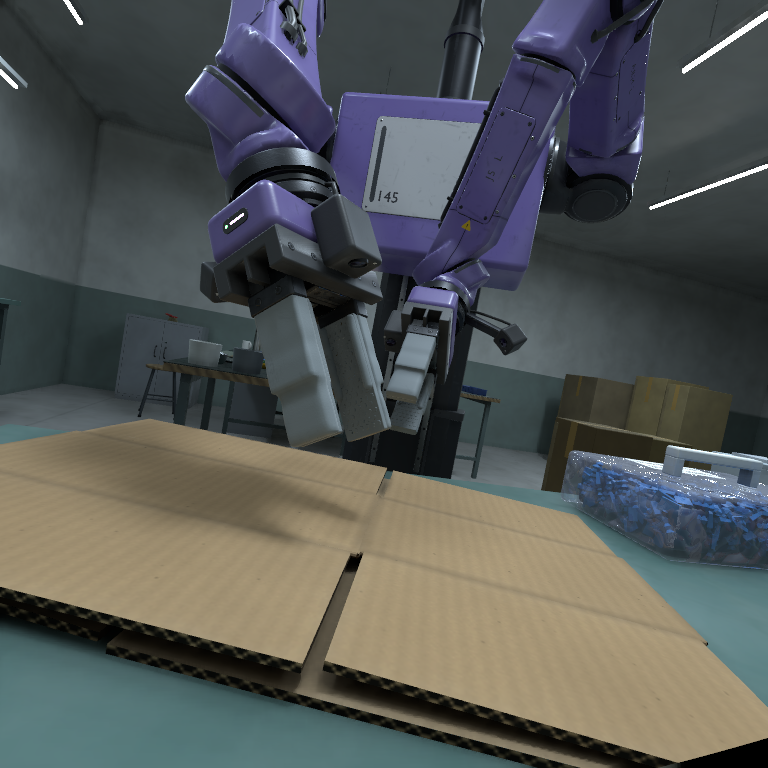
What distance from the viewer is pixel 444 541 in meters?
0.263

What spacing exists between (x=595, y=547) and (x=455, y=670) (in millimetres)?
205

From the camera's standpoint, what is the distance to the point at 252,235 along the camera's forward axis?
0.229 m

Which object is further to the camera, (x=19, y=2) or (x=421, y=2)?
(x=19, y=2)

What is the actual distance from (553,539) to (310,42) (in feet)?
1.343

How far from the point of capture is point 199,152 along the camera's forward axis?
16.637 feet

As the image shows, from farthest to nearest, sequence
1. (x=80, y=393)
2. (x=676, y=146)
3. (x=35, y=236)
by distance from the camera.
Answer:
(x=80, y=393)
(x=35, y=236)
(x=676, y=146)

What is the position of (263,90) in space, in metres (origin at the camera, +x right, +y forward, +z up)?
(-0.069, 0.259, 0.169)

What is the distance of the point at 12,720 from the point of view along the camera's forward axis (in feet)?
0.385

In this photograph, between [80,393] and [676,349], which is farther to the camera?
[676,349]

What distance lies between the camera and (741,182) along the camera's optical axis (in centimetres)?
374.5

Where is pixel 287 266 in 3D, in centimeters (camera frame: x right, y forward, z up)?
(-4.8, 22.4, 5.9)

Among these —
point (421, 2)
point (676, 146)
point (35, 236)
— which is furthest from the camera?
point (35, 236)

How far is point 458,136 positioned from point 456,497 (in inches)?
22.03

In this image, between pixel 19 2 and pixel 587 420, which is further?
pixel 587 420

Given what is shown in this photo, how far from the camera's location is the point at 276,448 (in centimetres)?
40.7

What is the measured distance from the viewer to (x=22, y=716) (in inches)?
4.68

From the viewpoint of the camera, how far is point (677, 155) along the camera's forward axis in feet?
11.563

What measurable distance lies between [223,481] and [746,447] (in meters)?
9.125

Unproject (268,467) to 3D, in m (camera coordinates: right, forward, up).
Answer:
(-0.088, 0.342, -0.064)

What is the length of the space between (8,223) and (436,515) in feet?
15.485

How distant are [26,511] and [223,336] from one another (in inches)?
213.73

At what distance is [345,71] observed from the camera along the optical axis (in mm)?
3239
